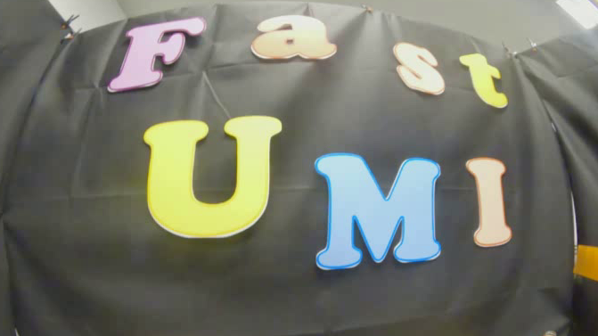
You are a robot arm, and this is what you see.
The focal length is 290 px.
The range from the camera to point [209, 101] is 73.0 cm.
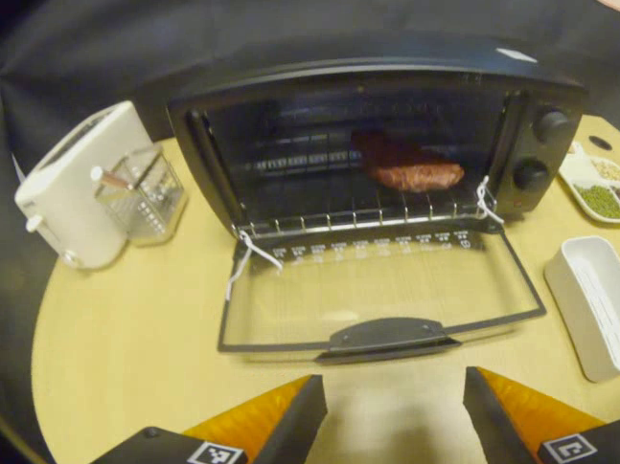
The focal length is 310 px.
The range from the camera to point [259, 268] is 31.7 cm.
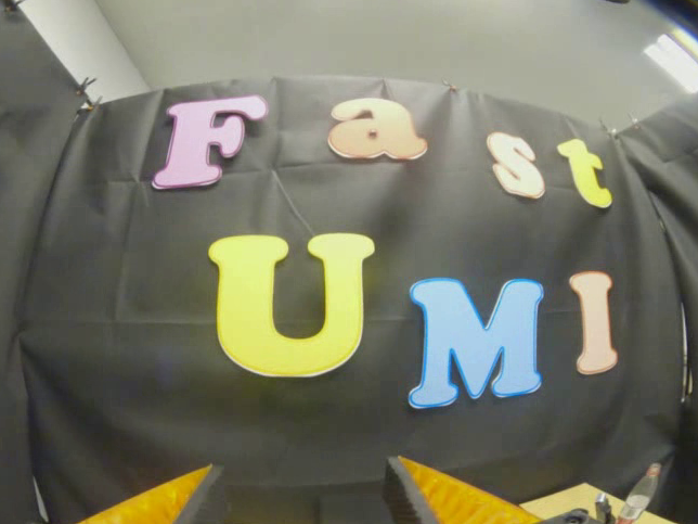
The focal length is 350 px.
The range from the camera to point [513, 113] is 99.9 cm.
